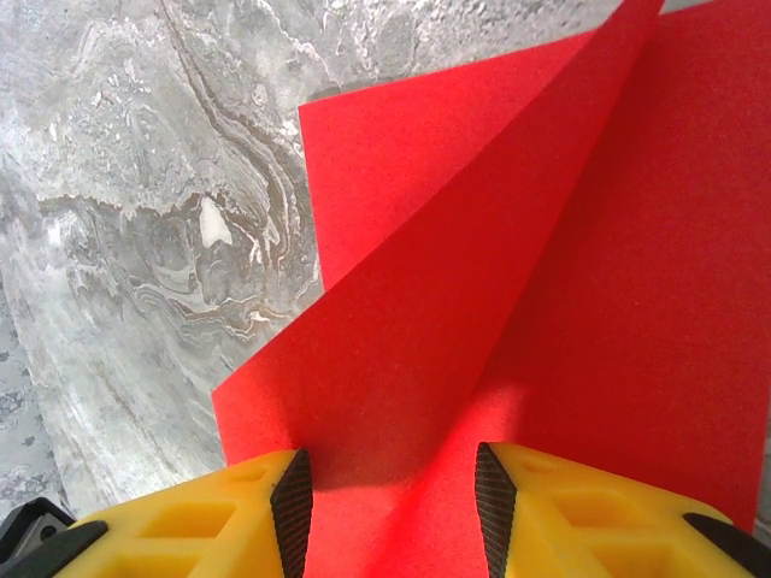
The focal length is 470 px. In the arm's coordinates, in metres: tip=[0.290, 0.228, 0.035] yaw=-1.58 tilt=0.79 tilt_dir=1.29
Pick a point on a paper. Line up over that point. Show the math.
Paper: at (507, 278)
Spot straight below the gripper: (413, 453)
Error right in the image ≈ 0.016 m
Error up in the image ≈ 0.038 m
Image right, in the arm's axes = (cos(yaw), sin(yaw)) = (cos(-1.58), sin(-1.58)) = (-0.009, -1.000)
Image up, in the arm's axes = (-sin(yaw), cos(yaw)) = (1.000, -0.009)
Move = error right * image right + error up * image up = 0.016 * (-0.009, -1.000) + 0.038 * (1.000, -0.009) = (0.038, -0.016) m
Target = tip + move = (0.290, 0.228) + (0.038, -0.016) = (0.328, 0.212) m
Distance to move = sqrt(0.038^2 + (-0.016)^2) = 0.041 m
Lined up before moving (within 0.02 m)? 0.041 >= 0.02, so no
